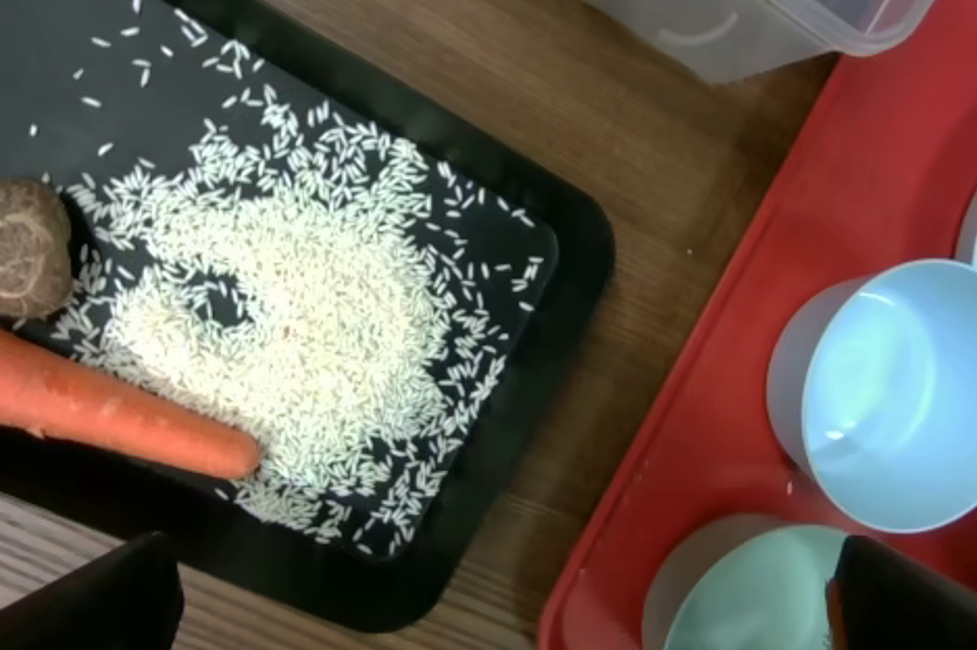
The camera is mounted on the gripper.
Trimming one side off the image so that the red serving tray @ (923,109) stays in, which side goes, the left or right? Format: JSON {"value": "left"}
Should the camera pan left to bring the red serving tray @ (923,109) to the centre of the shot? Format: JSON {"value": "no"}
